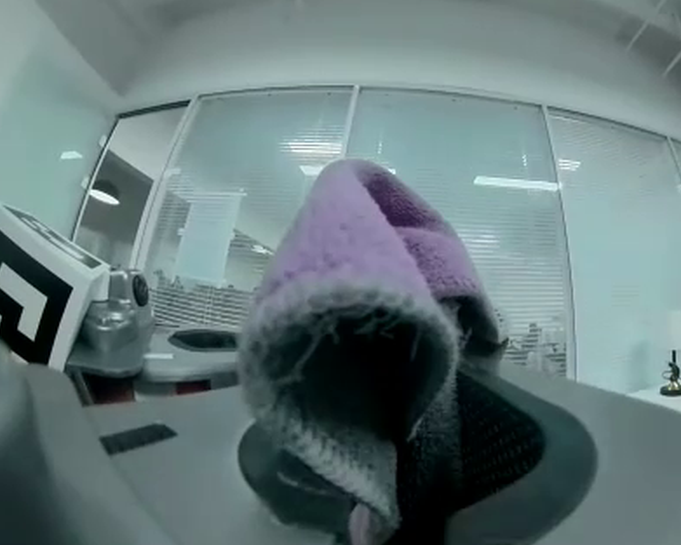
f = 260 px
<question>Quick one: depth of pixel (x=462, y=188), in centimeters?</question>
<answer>Close to 107.3 cm.</answer>
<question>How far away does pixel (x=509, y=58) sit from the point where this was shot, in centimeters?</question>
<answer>Around 106.2 cm.</answer>
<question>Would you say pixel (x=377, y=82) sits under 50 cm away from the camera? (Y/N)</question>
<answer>N</answer>
